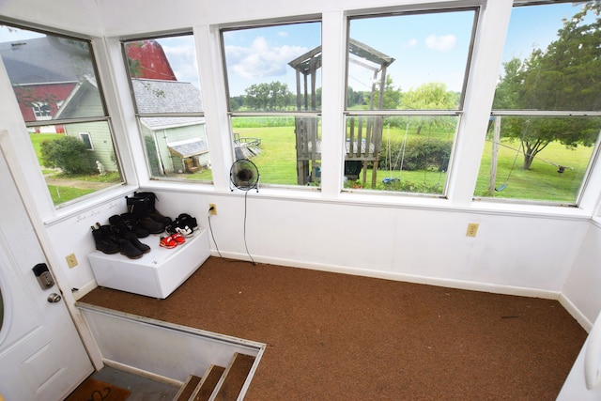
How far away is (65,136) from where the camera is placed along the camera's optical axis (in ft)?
6.99

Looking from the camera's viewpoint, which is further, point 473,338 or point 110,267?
point 110,267

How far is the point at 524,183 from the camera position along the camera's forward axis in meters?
1.99

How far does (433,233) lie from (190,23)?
2573mm

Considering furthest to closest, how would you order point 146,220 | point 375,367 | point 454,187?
point 146,220 → point 454,187 → point 375,367

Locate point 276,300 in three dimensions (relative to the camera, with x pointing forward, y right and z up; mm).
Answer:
(2141, -196, -824)

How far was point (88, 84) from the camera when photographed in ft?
7.45

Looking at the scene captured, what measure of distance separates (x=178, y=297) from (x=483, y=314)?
2.40 m

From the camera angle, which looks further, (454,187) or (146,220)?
(146,220)

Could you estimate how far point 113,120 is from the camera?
2.47 metres

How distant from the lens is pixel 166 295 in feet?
7.06

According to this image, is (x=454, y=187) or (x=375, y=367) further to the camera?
(x=454, y=187)

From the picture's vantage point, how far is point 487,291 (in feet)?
7.18

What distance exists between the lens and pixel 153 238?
7.86 ft

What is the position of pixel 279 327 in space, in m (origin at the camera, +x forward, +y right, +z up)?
(1.89, -0.15, -0.92)

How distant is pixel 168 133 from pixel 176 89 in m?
0.44

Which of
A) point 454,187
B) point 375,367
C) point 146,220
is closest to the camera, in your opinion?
point 375,367

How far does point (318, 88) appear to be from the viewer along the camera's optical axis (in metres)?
2.12

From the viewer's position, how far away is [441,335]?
5.94 feet

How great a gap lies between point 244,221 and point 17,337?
166cm

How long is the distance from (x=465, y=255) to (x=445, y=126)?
1061 millimetres

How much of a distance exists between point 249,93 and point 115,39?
1280 millimetres

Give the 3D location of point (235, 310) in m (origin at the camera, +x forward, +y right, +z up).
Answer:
(2.04, -0.51, -0.86)
